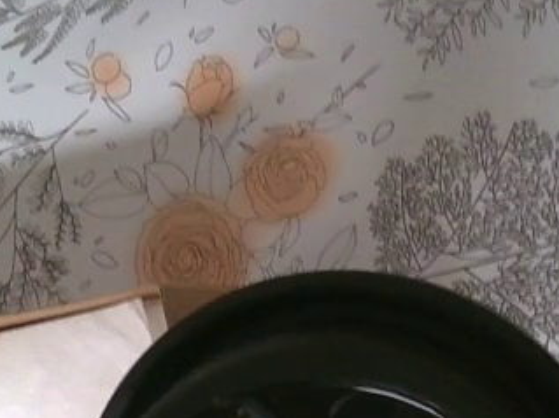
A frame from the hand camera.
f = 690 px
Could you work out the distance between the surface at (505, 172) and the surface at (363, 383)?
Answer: around 13.0 centimetres
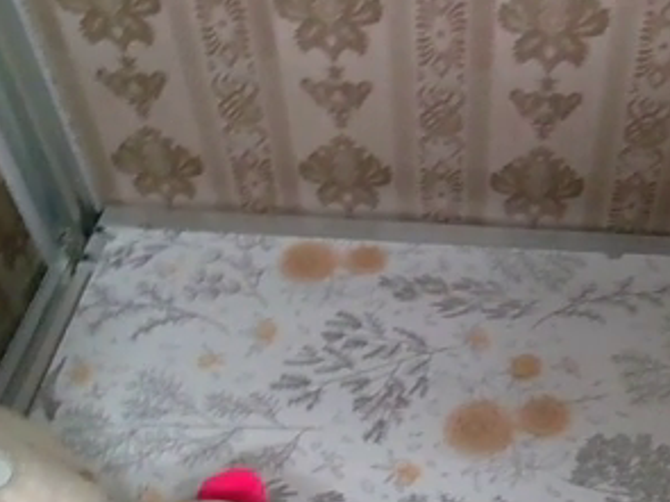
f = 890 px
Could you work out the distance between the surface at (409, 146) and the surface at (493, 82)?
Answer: around 8.2 centimetres
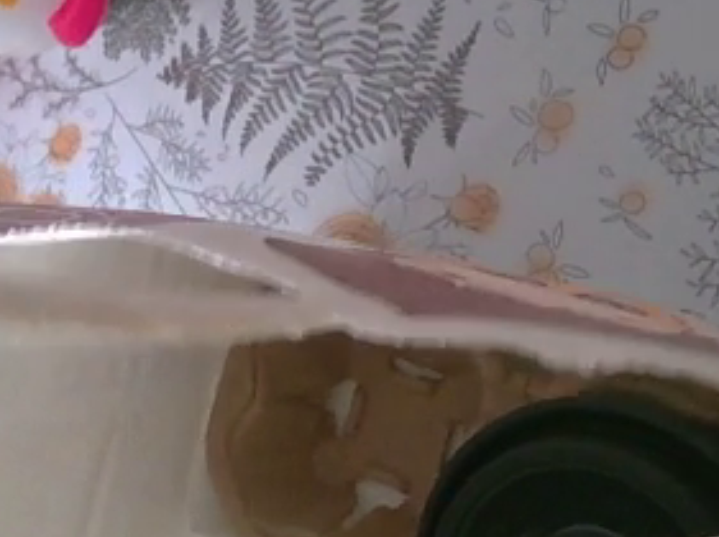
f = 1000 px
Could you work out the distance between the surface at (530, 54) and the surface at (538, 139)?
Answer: around 3.3 centimetres
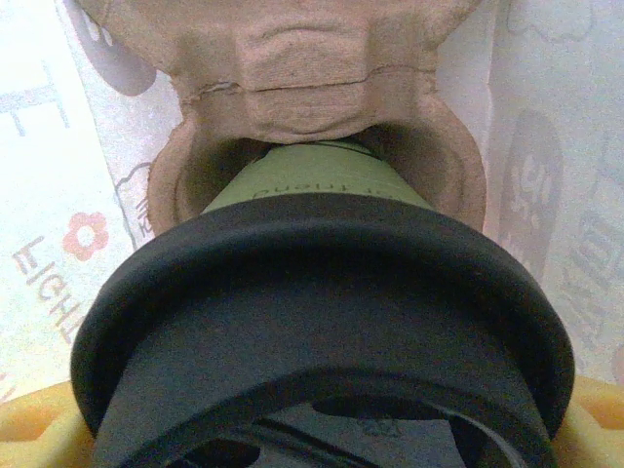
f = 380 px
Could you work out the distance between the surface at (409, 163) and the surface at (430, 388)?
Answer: around 10.0 centimetres
